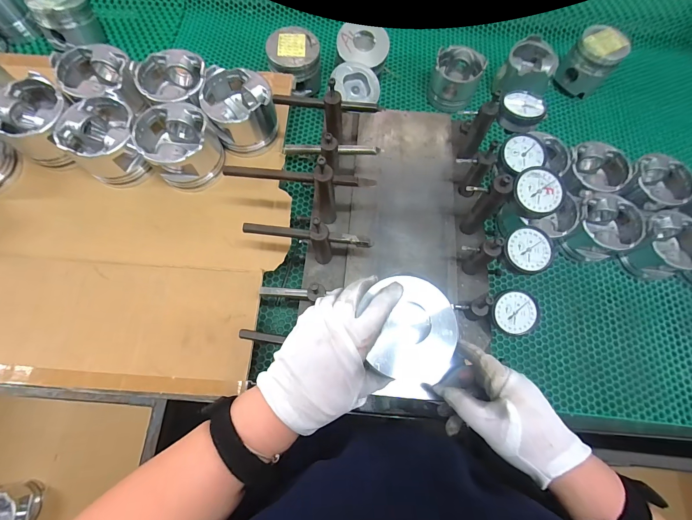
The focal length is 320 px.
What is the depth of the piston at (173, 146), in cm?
47.4
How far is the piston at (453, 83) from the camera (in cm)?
65.4
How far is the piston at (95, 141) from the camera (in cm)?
47.2
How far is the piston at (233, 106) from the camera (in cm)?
49.6
